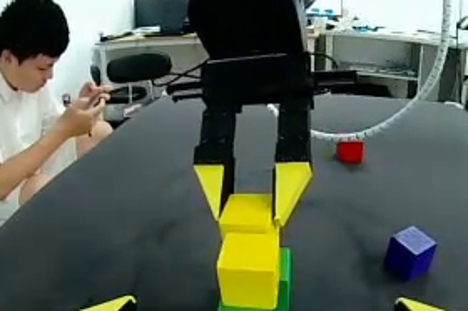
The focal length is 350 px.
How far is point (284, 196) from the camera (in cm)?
21.0
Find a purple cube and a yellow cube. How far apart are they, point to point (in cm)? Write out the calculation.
Purple cube: pixel (412, 249), depth: about 26.5 cm
Yellow cube: pixel (249, 263), depth: about 17.8 cm
Difference across the image: about 12.9 cm
Depth difference = 26.5 - 17.8 = 8.7 cm
Total distance = sqrt(difference across the image^2 + depth difference^2) = sqrt(12.9^2 + 8.7^2) = 15.6 cm
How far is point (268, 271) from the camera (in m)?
0.174
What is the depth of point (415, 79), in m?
2.569
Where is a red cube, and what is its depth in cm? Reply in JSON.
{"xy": [350, 151], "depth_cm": 46.7}
